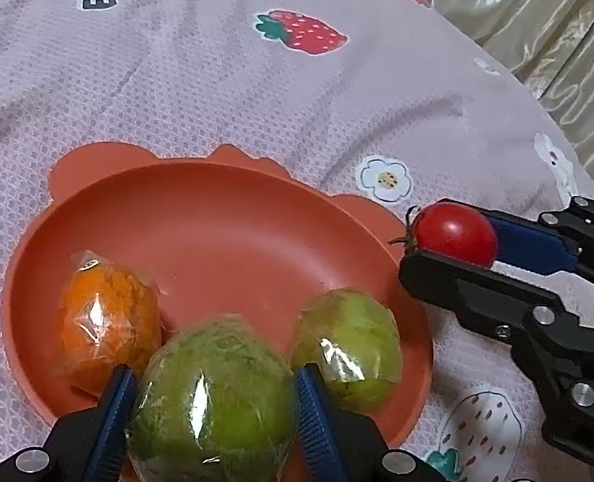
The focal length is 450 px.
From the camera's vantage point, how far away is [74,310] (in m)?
0.114

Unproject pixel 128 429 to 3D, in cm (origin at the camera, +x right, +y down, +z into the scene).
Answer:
(-3.9, 4.6, 9.6)

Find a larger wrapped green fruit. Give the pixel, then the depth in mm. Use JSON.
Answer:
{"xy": [213, 417], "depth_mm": 91}

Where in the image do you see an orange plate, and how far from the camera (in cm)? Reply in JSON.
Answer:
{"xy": [213, 221], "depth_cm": 18.3}

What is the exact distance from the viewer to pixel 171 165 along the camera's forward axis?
17.7 cm

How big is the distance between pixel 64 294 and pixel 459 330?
6.72 inches

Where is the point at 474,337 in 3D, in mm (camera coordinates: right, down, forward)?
(89, 45, 206)

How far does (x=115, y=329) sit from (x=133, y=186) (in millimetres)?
73

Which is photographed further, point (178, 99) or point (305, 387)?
point (178, 99)

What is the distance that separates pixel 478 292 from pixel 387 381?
4.1 centimetres

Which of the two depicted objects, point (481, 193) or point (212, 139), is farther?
point (481, 193)

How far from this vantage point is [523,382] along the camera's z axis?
208 mm

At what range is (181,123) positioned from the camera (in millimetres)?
207

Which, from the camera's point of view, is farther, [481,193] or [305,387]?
[481,193]

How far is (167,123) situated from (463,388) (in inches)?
7.33

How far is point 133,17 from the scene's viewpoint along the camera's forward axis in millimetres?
246

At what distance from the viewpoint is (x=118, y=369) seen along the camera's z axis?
0.330 ft

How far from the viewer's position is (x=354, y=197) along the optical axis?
20.8 centimetres

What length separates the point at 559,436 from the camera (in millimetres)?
97

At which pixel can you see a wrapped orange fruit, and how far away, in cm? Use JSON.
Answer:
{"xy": [108, 315], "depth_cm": 11.6}
